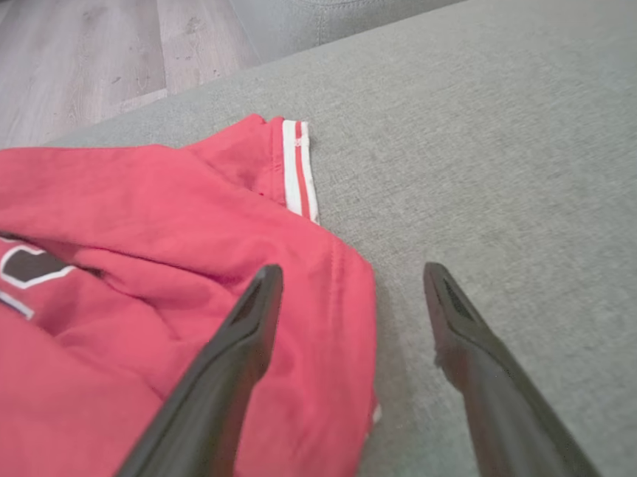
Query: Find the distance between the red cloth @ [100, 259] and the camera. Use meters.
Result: 0.153
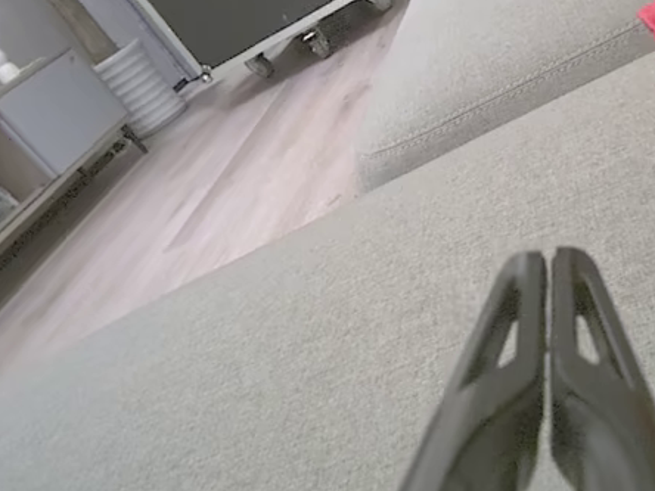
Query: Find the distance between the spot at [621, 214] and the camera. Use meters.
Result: 0.254
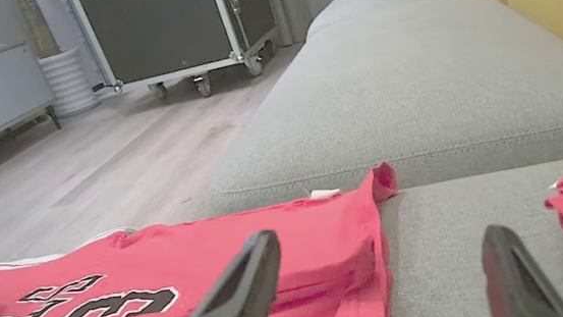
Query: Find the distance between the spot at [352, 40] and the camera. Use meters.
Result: 1.060
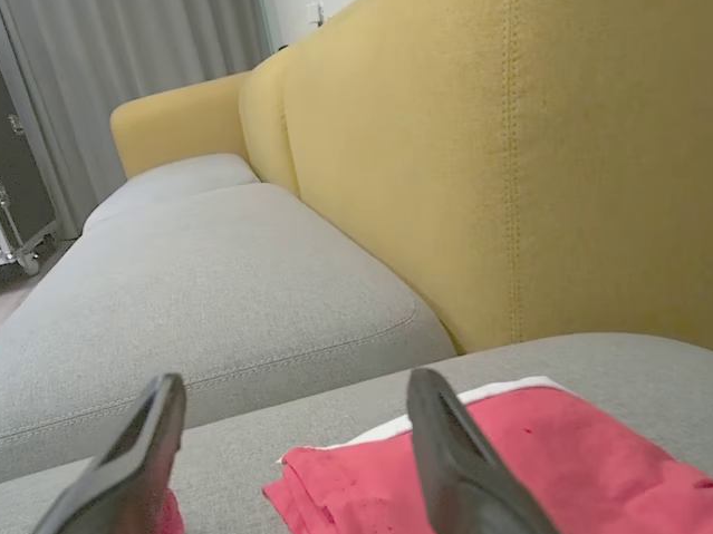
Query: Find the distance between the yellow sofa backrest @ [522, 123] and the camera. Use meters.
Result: 0.468
